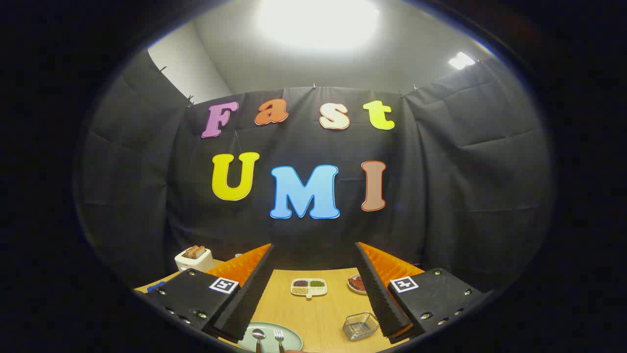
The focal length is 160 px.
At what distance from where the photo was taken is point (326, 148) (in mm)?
551

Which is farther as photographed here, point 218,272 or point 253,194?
point 253,194

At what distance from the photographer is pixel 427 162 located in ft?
1.706

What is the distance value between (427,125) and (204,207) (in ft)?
3.227

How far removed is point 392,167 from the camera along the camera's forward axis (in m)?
0.551

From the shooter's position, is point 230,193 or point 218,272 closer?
point 218,272

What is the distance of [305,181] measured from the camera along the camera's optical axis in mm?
541

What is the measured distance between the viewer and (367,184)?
542mm

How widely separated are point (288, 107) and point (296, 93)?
85mm

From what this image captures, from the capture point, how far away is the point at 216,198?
1.718ft

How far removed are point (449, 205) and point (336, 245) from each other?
0.450 meters

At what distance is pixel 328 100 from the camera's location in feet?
1.905

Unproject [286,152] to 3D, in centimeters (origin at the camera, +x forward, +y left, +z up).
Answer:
(54.9, 11.0, 12.4)

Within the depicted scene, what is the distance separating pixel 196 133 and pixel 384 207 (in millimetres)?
868

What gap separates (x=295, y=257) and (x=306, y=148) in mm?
442

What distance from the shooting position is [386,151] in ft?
1.846

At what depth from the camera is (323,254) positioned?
0.513 m

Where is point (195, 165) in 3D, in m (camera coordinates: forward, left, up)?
(0.534, 0.514, 0.084)

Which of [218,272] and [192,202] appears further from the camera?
[192,202]

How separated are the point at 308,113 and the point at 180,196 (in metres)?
0.684

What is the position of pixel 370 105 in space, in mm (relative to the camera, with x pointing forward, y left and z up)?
(585, -226, 377)
